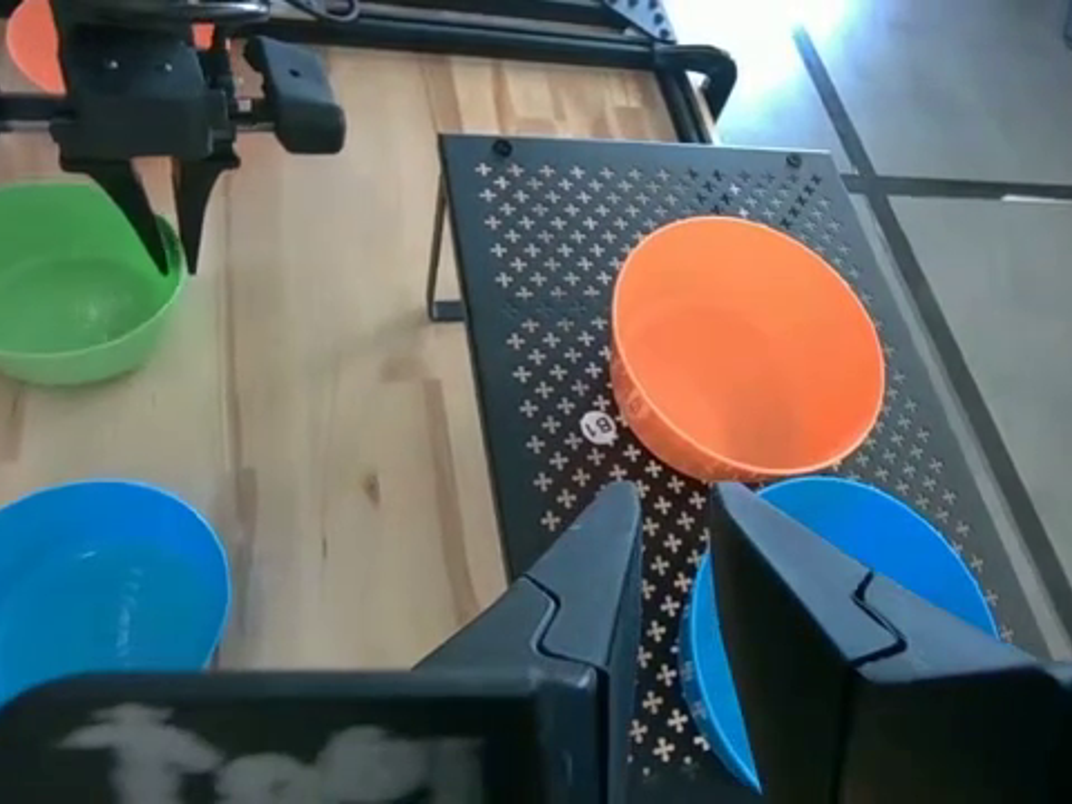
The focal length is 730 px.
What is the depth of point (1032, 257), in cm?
227.0
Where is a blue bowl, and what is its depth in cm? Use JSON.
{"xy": [81, 584], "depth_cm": 35.5}
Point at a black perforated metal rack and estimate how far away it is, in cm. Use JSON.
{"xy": [552, 202], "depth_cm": 35.6}
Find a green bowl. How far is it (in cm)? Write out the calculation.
Position in the image: (41, 289)
Endpoints: (48, 184), (48, 383)
Apparent span = 383 - 184 = 199 px
Physical span ≈ 10.9 cm
Distance = focal length · physical span / apparent span = 730 · 10.9 / 199 = 40.0 cm
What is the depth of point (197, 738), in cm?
3.4
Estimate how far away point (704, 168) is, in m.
0.395
